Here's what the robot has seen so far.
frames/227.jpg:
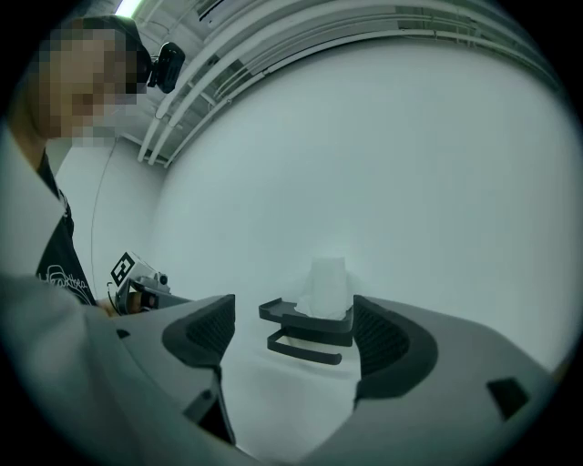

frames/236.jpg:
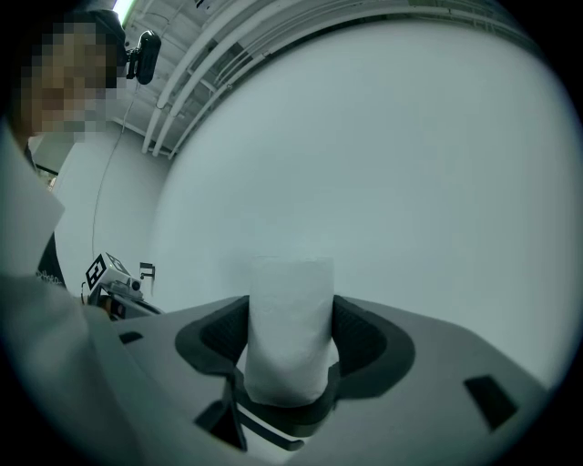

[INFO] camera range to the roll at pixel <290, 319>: 2.8 inches.
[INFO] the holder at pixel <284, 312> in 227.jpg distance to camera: 8.7 inches.
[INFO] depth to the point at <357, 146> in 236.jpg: 6.3 inches.
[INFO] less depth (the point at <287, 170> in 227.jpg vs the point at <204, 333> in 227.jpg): The point at <204, 333> in 227.jpg.
